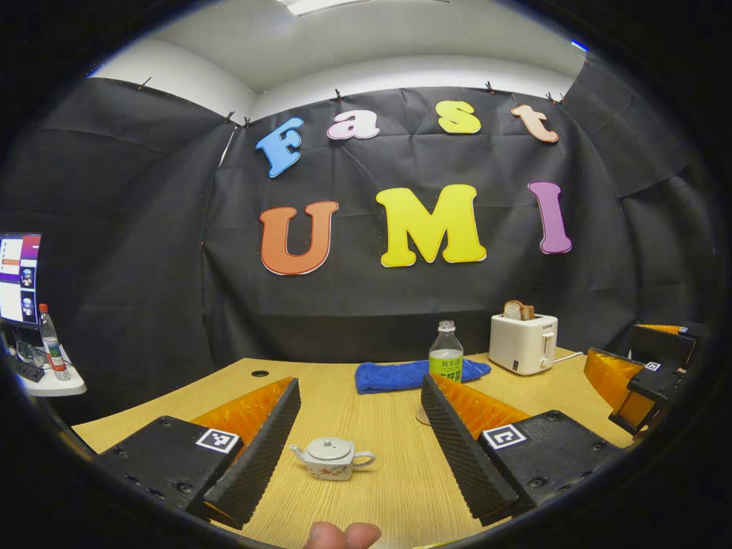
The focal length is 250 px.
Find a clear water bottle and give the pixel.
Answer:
(446,358)

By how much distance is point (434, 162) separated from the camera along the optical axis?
30.64 inches

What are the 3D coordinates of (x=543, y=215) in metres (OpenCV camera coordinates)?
(0.600, -0.230, 0.639)

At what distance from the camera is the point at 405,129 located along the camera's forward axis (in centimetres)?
82.7

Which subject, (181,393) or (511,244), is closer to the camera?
(181,393)

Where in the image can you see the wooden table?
[396, 488]

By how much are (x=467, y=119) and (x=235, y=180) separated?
106.9 cm

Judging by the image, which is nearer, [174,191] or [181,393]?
[181,393]

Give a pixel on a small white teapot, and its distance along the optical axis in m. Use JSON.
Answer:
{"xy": [332, 459], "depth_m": 0.187}

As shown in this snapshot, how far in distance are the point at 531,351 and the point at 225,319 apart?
3.351 ft

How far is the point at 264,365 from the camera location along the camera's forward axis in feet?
2.32

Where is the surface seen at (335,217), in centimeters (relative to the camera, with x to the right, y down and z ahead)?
(-10.3, -22.5, 81.9)

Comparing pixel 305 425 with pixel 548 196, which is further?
pixel 548 196

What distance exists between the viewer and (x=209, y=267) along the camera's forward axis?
842 mm

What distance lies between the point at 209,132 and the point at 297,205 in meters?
0.77

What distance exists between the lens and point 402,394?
0.48 metres

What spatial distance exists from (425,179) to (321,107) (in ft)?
2.45

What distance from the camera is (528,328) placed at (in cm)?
45.2

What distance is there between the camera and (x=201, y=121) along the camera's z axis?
79.1cm

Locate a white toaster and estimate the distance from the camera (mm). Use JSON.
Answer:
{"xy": [522, 343], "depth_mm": 463}

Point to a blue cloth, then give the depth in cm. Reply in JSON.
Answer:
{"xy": [413, 375], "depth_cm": 53.9}

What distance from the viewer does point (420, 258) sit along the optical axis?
742 mm
